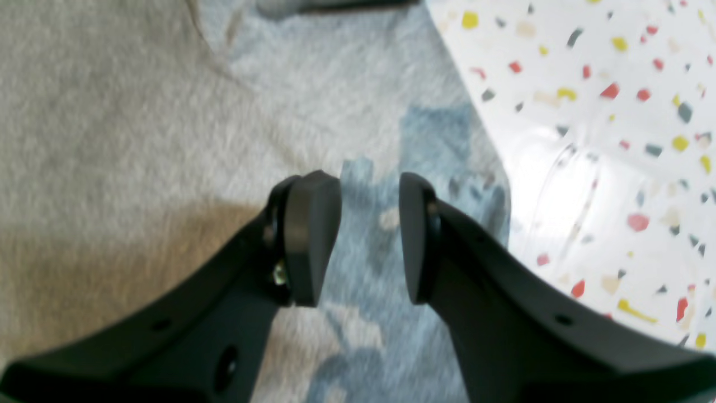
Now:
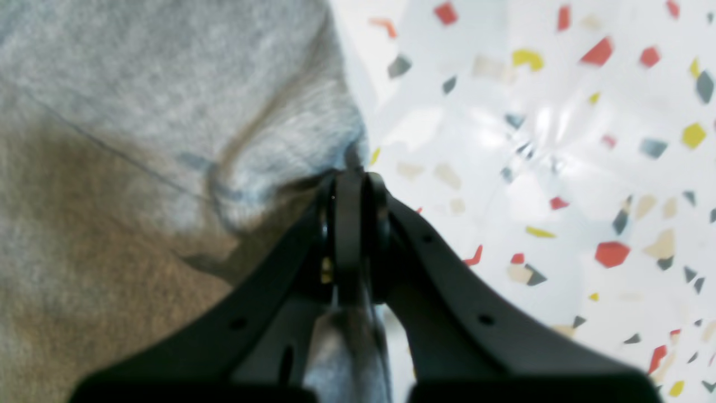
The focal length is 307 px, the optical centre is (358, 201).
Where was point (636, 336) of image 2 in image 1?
[664, 286]
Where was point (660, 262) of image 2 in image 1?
[671, 229]
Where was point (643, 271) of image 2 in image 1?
[661, 236]
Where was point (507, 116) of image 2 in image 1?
[557, 127]
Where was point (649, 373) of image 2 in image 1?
[677, 321]
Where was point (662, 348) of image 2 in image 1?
[684, 300]
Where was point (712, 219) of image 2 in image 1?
[703, 200]
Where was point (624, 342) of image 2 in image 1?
[656, 291]
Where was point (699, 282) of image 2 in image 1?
[702, 247]
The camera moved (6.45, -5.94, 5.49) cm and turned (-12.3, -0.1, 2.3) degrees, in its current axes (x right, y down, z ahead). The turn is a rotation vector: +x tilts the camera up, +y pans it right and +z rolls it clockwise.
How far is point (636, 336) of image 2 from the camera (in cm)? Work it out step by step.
In image 1: (664, 286)
Lens distortion: small
Without the rotation = (664, 286) rotated by (12.3, 0.1, -2.3) degrees = (657, 206)
Parallax in y = 206 - 336 = -130 px
Pixels from centre = 206 - 201 = 5 px
Depth = (focal length * move down - pixels from centre * move ahead) / parallax = (307 * (-5.94) - 5 * 5.49) / (-130) = (-1823.58 - 27.45) / (-130) = -1851.03 / (-130) = 14.2 cm
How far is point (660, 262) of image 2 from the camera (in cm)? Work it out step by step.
In image 1: (671, 229)
Lens distortion: small
Without the rotation = (671, 229) rotated by (12.3, 0.1, -2.3) degrees = (674, 150)
Parallax in y = 150 - 262 = -112 px
Pixels from centre = 150 - 201 = -51 px
Depth = (focal length * move down - pixels from centre * move ahead) / parallax = (307 * (-5.94) - (-51) * 5.49) / (-112) = (-1823.58 - (-279.99)) / (-112) = -1543.59 / (-112) = 13.8 cm
